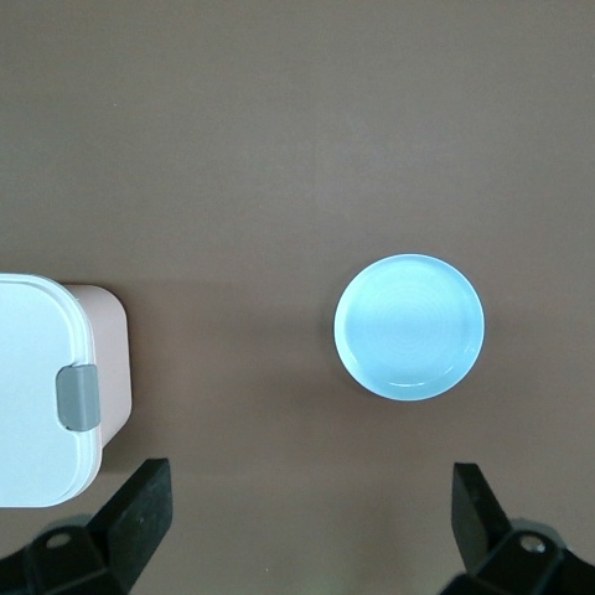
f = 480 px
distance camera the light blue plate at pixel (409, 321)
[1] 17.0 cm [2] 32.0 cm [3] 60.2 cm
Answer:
[3]
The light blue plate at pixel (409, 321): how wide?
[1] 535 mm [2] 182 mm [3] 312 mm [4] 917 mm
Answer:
[2]
